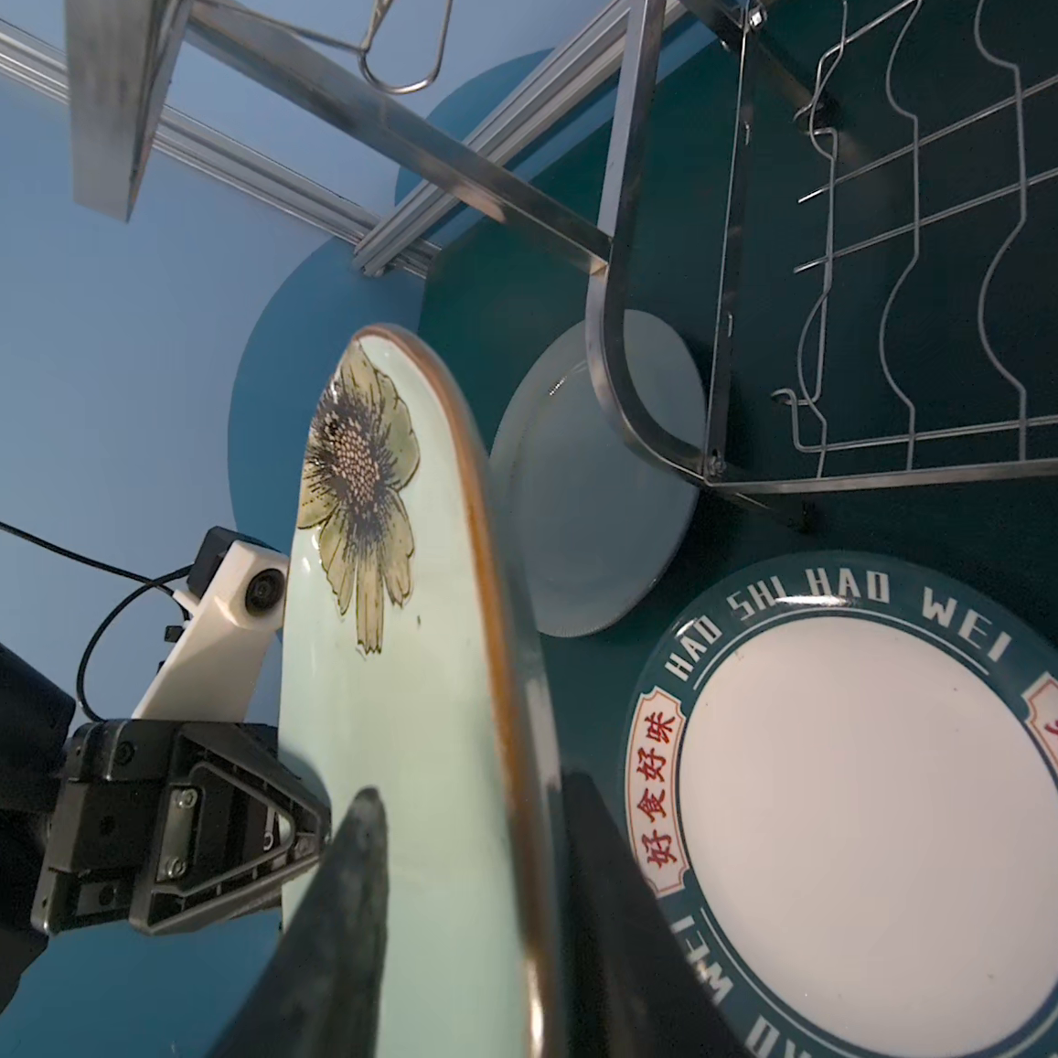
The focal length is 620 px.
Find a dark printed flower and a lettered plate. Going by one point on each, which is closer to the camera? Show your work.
Dark printed flower: pixel (361, 457), depth ≈ 17.4 cm
Lettered plate: pixel (903, 835), depth ≈ 23.8 cm
Depths: 17.4 < 23.8
Answer: dark printed flower
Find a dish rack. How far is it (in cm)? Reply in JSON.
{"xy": [916, 305], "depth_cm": 29.2}
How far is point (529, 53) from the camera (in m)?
0.520
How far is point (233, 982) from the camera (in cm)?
70.0
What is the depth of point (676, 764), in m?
0.315
